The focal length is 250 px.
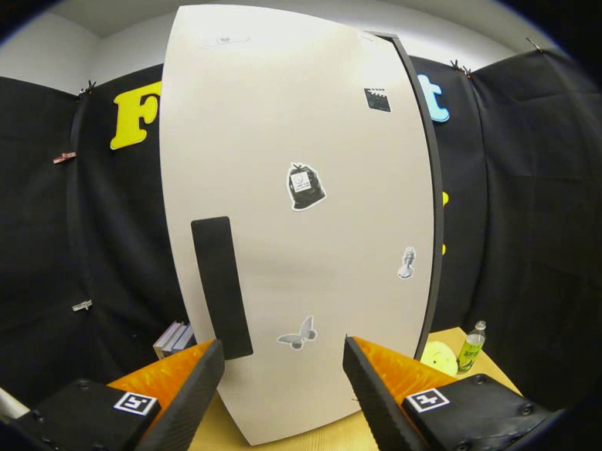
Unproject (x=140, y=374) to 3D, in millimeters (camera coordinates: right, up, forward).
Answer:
(-79, -85, 86)

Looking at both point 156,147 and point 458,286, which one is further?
point 458,286

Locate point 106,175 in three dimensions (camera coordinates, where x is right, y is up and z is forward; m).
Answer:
(-0.669, 0.214, 0.675)

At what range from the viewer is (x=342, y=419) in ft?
1.389

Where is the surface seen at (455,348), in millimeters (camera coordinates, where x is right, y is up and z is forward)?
(548, -472, 655)

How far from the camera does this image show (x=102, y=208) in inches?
27.01

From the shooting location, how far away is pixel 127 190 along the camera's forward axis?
0.694m

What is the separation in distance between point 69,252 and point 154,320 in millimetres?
449

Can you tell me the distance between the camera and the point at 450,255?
0.934 meters

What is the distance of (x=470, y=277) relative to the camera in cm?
96.1

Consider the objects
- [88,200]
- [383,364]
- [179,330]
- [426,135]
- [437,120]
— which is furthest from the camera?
[437,120]

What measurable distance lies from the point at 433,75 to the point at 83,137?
4.863ft

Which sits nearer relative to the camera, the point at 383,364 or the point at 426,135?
the point at 383,364

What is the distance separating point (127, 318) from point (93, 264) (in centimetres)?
27.2

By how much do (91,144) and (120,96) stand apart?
0.756ft

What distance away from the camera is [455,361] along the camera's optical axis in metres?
0.532

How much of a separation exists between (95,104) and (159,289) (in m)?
0.875

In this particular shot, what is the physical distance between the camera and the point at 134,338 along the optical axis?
74.3 centimetres

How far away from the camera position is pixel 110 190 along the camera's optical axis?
684mm

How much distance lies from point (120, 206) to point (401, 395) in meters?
0.911

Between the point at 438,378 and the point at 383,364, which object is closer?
the point at 438,378

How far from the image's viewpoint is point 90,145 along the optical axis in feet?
2.118

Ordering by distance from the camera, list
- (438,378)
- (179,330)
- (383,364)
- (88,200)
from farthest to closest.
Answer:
(88,200) → (179,330) → (383,364) → (438,378)
